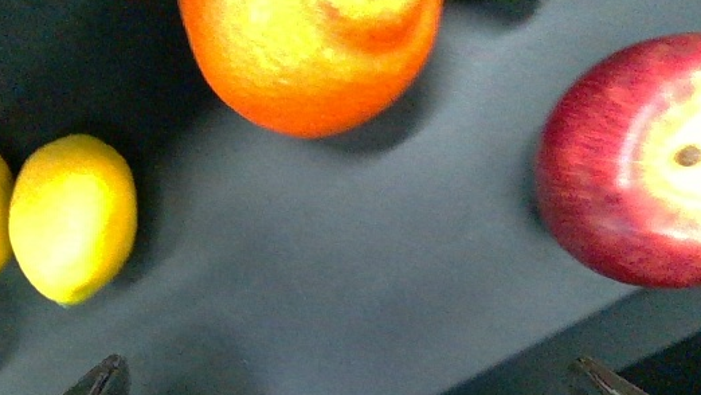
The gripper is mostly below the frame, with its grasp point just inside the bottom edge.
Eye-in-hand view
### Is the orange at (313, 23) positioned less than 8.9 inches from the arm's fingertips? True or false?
True.

